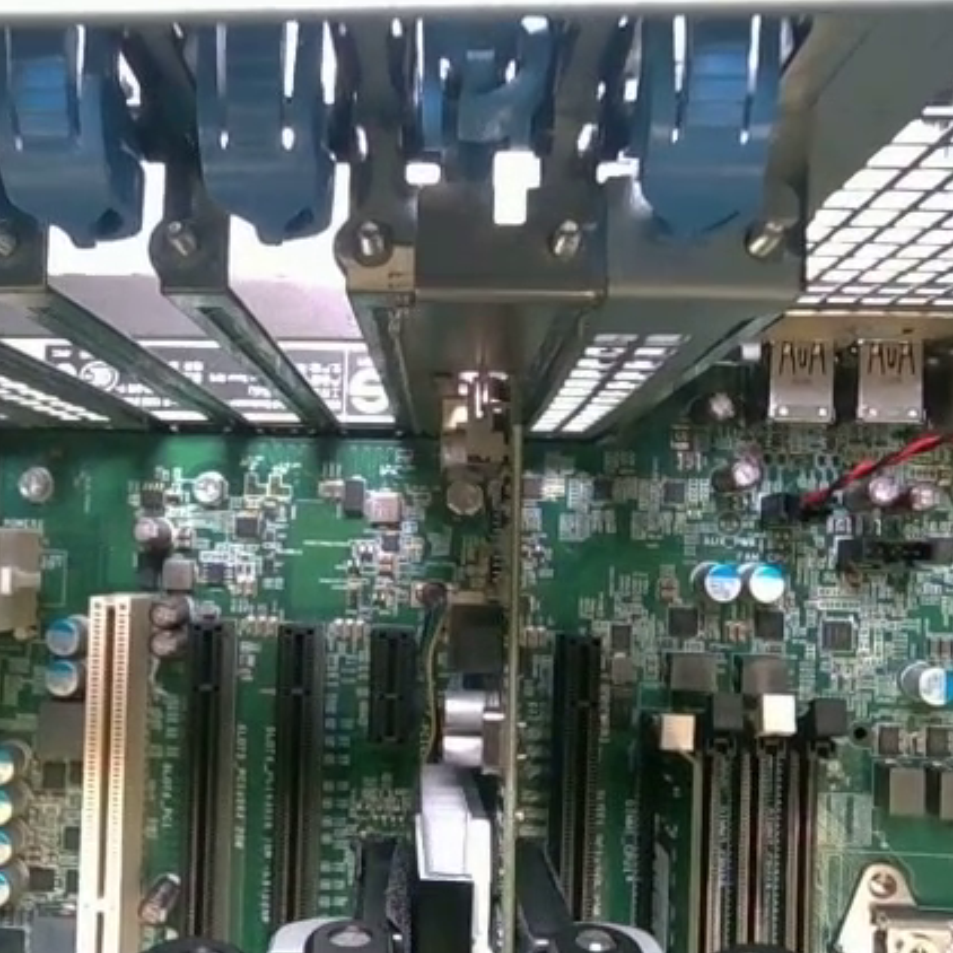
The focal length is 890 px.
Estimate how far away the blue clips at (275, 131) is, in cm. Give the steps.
True size ≈ 1.2 cm
Opposite edges: (198, 137), (324, 128)
Size in the image = √((324 − 198)² + (137 − 128)²) = 126 px
Depth = focal length × true size / size in the image = 890 × 1.2 / 126 = 8.5 cm
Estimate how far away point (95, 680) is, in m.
0.194
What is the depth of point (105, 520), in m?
0.208
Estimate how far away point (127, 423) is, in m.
0.201
